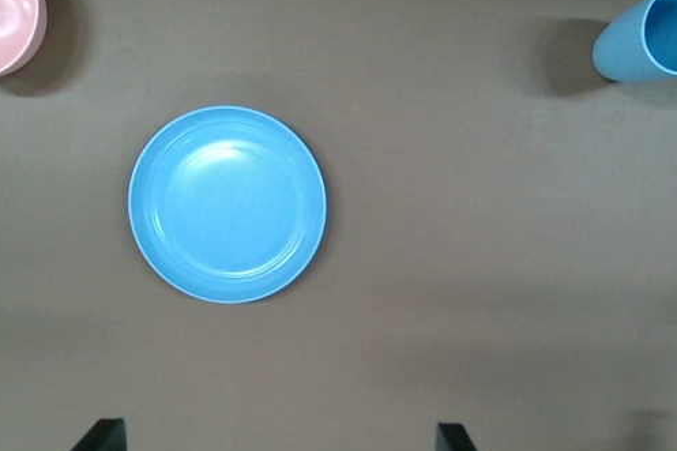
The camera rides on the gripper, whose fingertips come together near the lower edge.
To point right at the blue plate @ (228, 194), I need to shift 3 in left and 3 in up.
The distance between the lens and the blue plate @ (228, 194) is 21 in.
